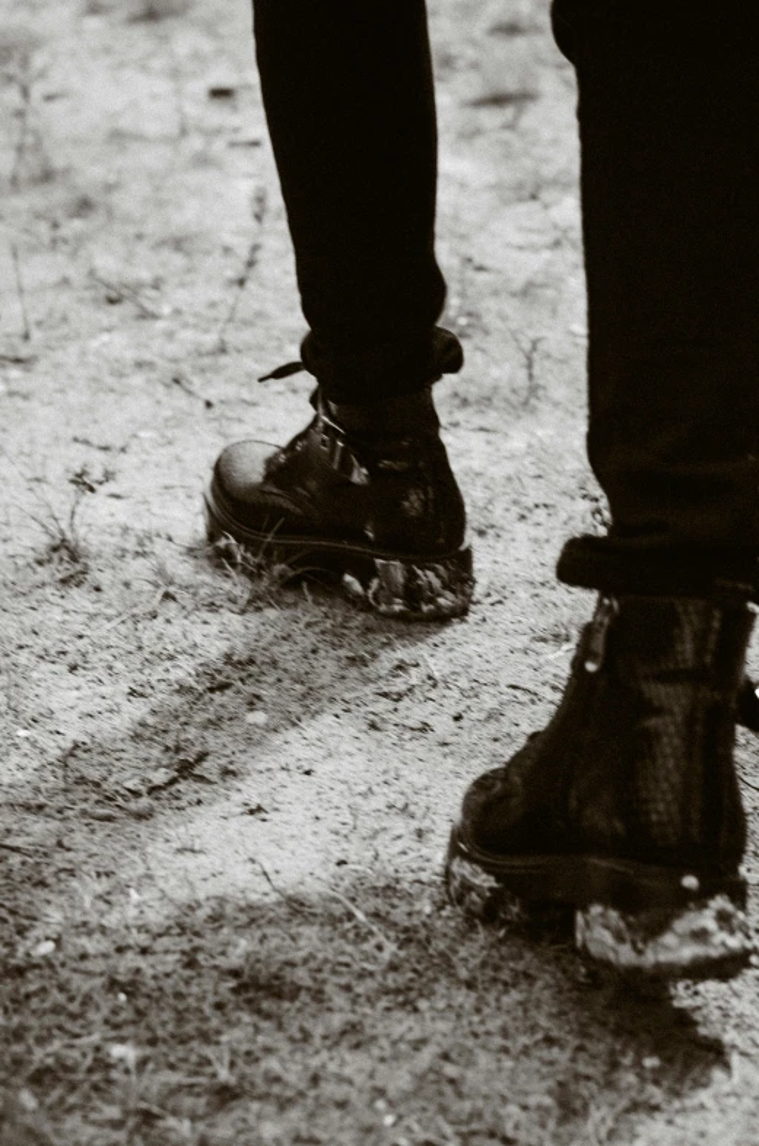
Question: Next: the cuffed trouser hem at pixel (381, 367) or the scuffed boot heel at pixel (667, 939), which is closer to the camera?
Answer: scuffed boot heel

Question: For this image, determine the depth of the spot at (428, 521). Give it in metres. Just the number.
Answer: 1.50

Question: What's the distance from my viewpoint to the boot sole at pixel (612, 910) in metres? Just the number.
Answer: 1.14

